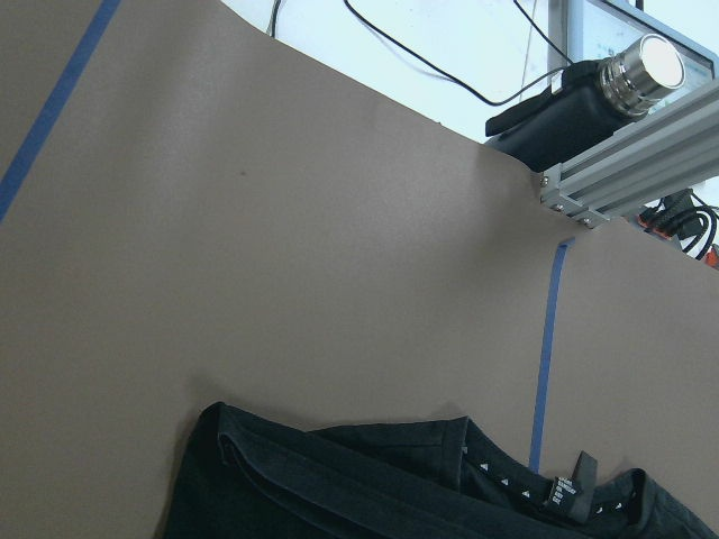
front-most of the point at 315,18, the point at 338,396: the point at 338,396
est. distance the point at 684,206 to the point at 183,405: 62cm
camera-to-point at 585,190 distance: 44cm
camera range gap the point at 604,129 over the point at 183,405: 11cm
range the point at 338,396 to the point at 315,18: 41cm
the point at 72,364 distance from viewpoint: 29cm
distance between the point at 604,129 and the point at 72,364: 42cm
the point at 684,206 camera distance: 64cm
